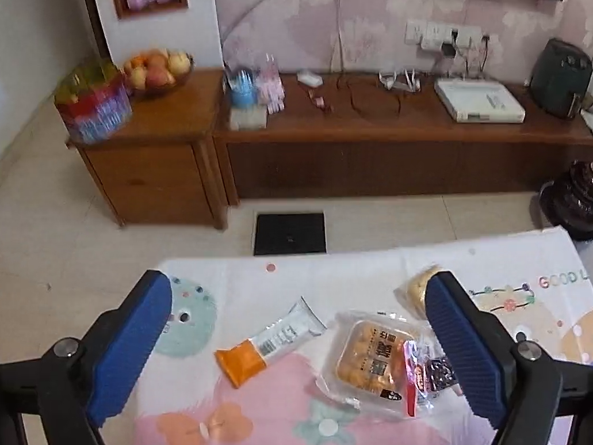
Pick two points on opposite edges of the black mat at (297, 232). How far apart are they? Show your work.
Physical size ≈ 26.5 cm
Endpoints: (254, 234), (325, 232)
Size in the image = √((325 − 254)² + (234 − 232)²) = 71 px
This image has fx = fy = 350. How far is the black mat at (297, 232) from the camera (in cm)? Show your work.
Distance from the camera = focal length × physical size / size in the image = 350 × 26.5 / 71 = 130.6 cm
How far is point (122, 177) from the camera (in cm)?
113.7
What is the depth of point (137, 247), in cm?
128.9
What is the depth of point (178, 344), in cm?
39.6
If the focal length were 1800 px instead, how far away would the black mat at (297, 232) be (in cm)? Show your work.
Distance from the camera = focal length × physical size / size in the image = 1800 × 26.5 / 71 = 671.8 cm
